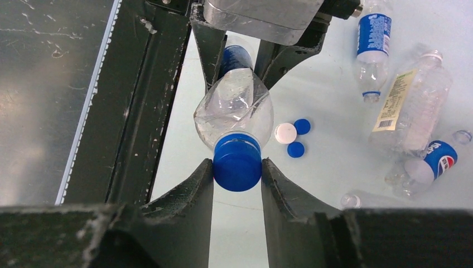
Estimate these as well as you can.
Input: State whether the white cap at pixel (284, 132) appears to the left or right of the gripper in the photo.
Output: right
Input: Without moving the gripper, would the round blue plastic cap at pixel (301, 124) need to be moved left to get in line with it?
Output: yes
